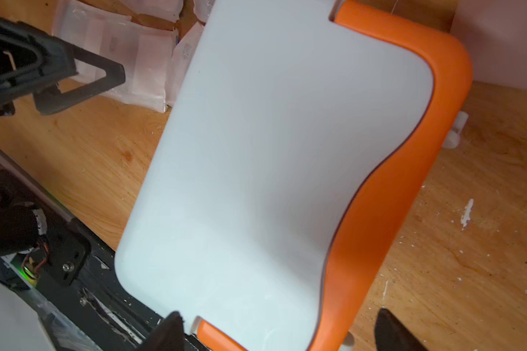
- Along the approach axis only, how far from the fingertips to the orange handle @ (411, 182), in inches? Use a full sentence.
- Depth-wise, along the approach, the orange handle @ (411, 182) lies in front of the fingers by 2.0 in.
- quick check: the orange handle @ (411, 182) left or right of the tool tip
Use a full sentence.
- The side of the gripper that the orange handle @ (411, 182) is on is the right.
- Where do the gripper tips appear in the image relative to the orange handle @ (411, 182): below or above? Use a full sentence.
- In the image, the gripper tips are below the orange handle @ (411, 182).
